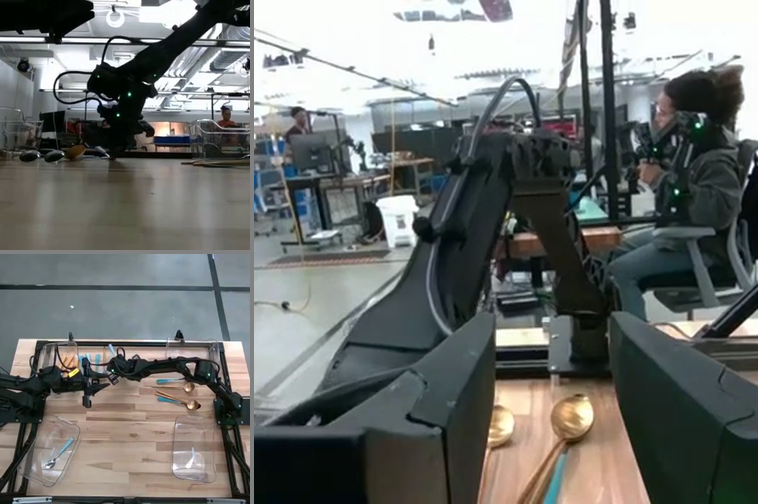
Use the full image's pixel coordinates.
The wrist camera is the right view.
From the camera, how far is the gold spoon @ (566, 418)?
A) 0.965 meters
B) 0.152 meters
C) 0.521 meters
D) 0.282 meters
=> C) 0.521 meters
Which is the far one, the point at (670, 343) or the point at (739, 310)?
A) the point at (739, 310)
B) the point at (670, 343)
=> A) the point at (739, 310)
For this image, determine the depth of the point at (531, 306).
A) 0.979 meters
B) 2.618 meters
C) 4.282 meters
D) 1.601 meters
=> B) 2.618 meters
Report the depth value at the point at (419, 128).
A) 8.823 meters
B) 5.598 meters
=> B) 5.598 meters
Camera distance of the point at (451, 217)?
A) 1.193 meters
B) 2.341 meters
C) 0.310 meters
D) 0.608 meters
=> C) 0.310 meters
